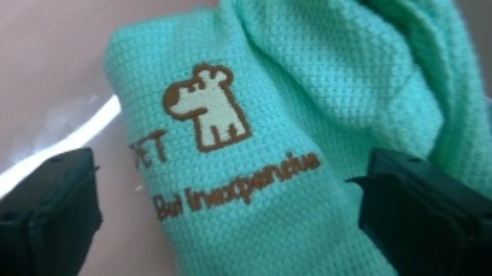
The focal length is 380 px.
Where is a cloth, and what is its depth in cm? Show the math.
Position in the image: (285, 183)
Edges: (162, 226), (488, 99)
Span in the image = √((488 − 162)² + (226 − 99)²) = 350 px
Actual span ≈ 9.2 cm
Depth = focal length × actual span / span in the image = 380 × 9.2 / 350 = 10.0 cm
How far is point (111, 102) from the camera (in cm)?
15.2
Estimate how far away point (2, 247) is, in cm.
6.9
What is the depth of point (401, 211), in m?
0.079
